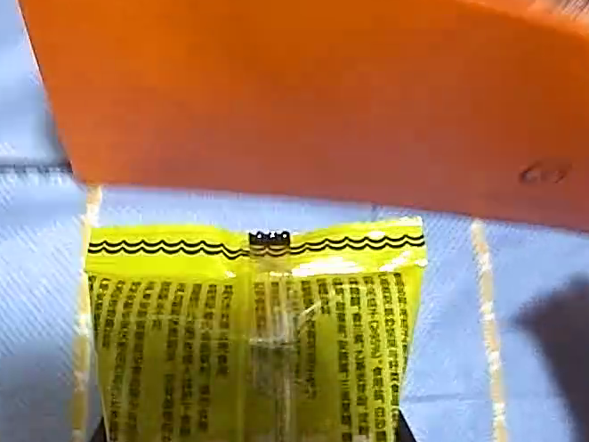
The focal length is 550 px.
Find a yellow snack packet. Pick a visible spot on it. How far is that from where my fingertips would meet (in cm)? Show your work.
Where the fingertips would meet: at (249, 430), depth ≈ 13.1 cm
Yellow snack packet: at (249, 358), depth ≈ 11.0 cm
Forward = object depth − fingertip depth = 11.0 − 13.1 = -2.1 cm
Right of the fingertips ≈ 0.0 cm
Down from the fingertips ≈ -2.1 cm
Distance = √(forward² + right² + down²) = √((-2.1)² + 0.0² + (-2.1)²) = 3.0 cm
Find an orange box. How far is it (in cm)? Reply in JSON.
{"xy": [235, 60], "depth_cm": 13.4}
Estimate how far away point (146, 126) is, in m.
0.164
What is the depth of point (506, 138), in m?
0.158
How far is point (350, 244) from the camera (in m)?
0.122
